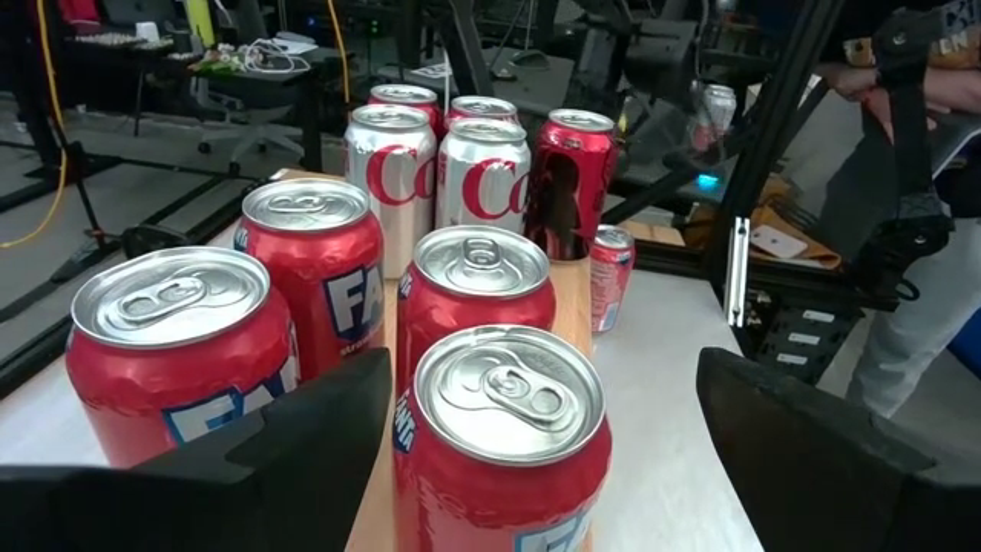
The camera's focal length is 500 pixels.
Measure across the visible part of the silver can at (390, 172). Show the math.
Physical span: about 12.6 cm
Edge pixels: (390, 105), (390, 278)
Span in pixels = 278 - 105 = 173 px
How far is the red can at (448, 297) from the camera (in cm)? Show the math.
Physical span: about 6.4 cm
Edge pixels: (397, 320), (545, 257)
Span in pixels = sqrt((545 - 397)^2 + (320 - 257)^2) = 161 px
Distance = focal length * physical span / span in pixels = 500 * 6.4 / 161 = 19.9 cm
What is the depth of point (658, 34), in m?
0.52
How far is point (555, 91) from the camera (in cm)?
121.4
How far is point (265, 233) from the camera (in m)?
0.20
